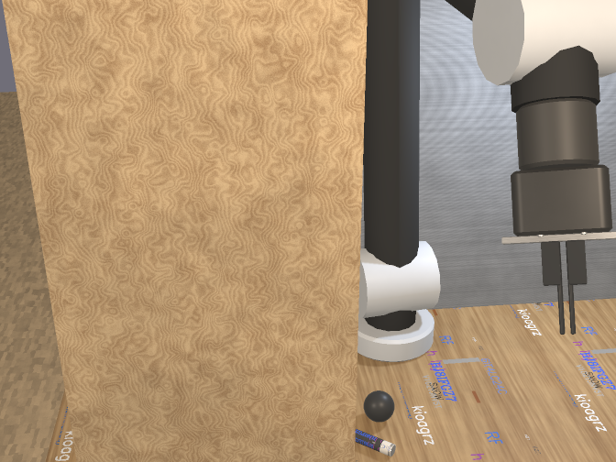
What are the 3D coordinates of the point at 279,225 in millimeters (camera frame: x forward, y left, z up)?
(506, 18, 3)

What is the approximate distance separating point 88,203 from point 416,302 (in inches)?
25.16

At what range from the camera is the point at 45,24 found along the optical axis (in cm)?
44.6

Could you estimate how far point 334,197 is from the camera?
500 mm

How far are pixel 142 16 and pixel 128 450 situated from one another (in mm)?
308

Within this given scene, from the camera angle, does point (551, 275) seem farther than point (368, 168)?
No

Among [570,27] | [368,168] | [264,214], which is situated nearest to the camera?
[264,214]

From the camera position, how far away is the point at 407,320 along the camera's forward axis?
107.8cm

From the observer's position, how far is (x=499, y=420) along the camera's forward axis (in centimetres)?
96.4

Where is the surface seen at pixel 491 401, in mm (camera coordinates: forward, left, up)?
(998, -228, -211)

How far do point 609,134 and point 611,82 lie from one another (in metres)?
0.083

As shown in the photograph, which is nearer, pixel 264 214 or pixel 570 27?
pixel 264 214

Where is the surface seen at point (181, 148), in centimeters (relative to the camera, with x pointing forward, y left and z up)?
(48.1, 7.6, 4.9)

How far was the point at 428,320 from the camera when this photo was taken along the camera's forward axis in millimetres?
1103

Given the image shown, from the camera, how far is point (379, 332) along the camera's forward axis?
1.076 metres

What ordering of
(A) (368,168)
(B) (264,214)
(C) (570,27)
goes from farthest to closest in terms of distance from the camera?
1. (A) (368,168)
2. (C) (570,27)
3. (B) (264,214)

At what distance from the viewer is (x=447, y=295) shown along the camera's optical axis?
133.9 centimetres

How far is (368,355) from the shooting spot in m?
1.075

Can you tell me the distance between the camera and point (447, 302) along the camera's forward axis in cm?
134.5

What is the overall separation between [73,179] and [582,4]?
0.421 meters

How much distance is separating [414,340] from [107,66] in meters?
0.699

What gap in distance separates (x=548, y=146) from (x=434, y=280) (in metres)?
0.422
